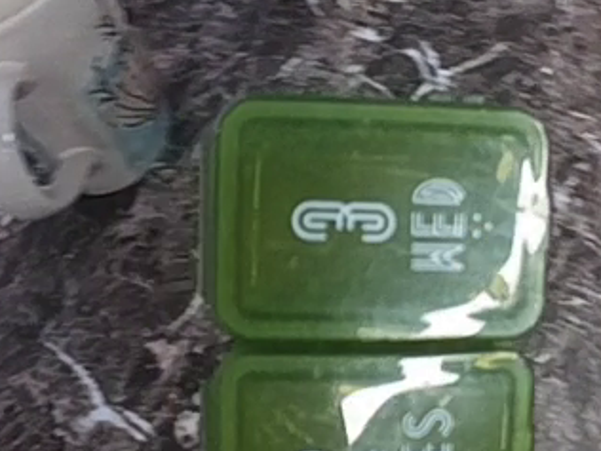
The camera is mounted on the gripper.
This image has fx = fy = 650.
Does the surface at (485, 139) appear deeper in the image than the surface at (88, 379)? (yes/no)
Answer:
no
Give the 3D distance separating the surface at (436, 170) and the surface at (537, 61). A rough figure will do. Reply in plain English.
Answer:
The actual distance between the surface at (436, 170) and the surface at (537, 61) is close to 29 centimeters.
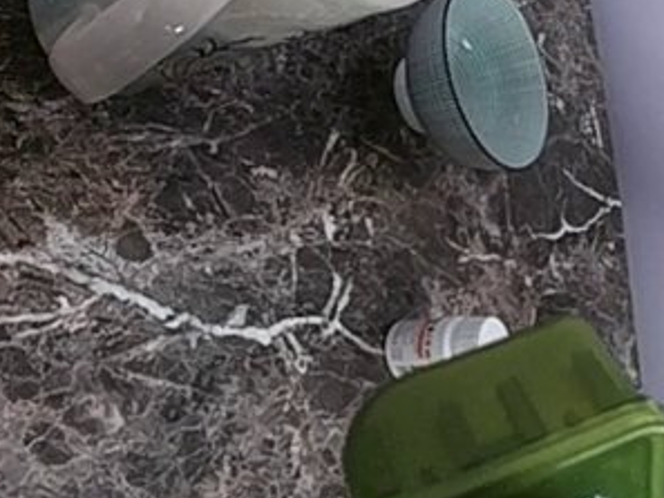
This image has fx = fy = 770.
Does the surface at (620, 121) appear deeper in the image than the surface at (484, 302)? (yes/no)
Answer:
yes
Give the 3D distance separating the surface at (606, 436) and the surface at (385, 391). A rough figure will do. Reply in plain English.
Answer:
The actual distance between the surface at (606, 436) and the surface at (385, 391) is close to 3 centimeters.
